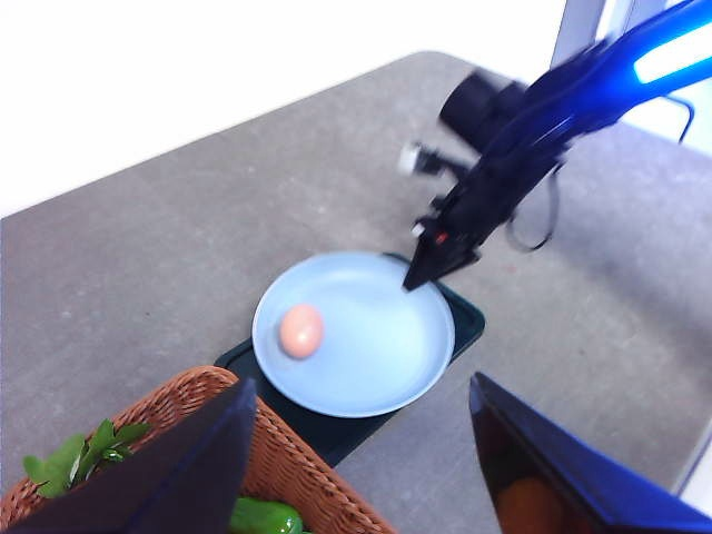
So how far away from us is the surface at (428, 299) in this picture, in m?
roughly 0.578m
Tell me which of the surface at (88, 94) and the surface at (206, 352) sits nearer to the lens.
the surface at (206, 352)
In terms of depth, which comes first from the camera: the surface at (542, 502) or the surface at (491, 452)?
the surface at (542, 502)
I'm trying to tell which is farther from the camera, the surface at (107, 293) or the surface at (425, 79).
the surface at (425, 79)
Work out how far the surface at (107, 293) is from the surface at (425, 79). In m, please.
roughly 0.749m
